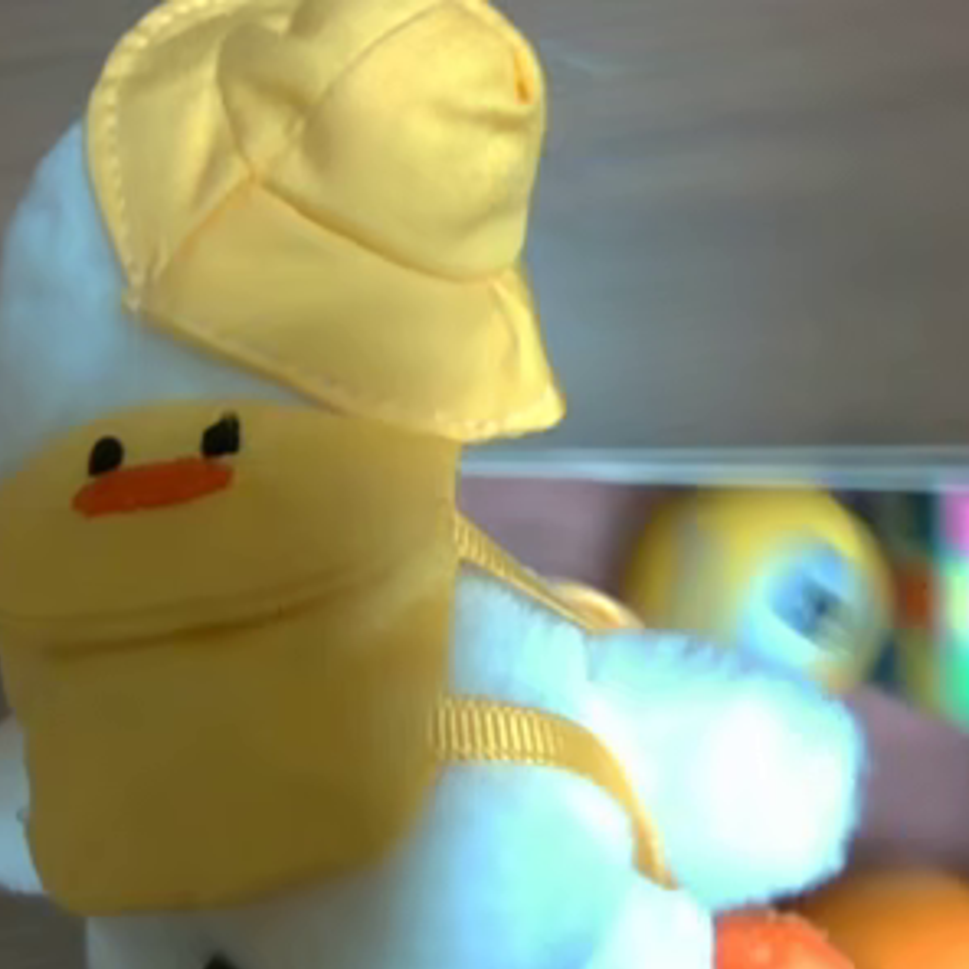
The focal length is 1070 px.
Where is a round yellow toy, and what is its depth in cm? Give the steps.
Pixel: (757, 567)
Opposite edges: (648, 526), (889, 612)
Apparent size = √((889 - 648)² + (612 - 526)²) = 256 px
True size ≈ 6.0 cm
Depth = focal length × true size / apparent size = 1070 × 6.0 / 256 = 25.1 cm
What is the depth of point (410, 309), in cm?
9.0
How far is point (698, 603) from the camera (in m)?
0.257
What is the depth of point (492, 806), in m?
0.079
